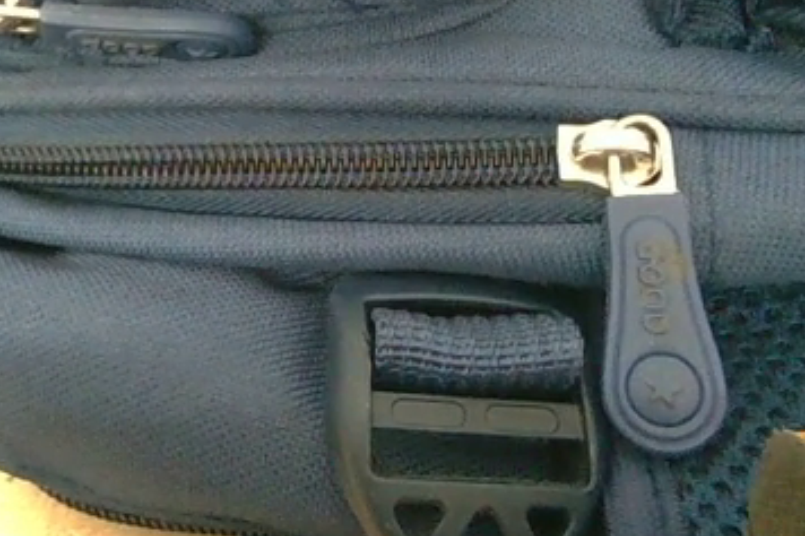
> does the dark buckle located at column 478, row 430 sit more than 2 inches away from the gripper's straight-ahead line? Return a boolean.
False
> one word, left or right: which side of the bag located at column 154, row 295 is the dark buckle located at column 478, row 430 on in the picture?
right
> Picture-wise, is the bag located at column 154, row 295 up or down from the dark buckle located at column 478, row 430?
up
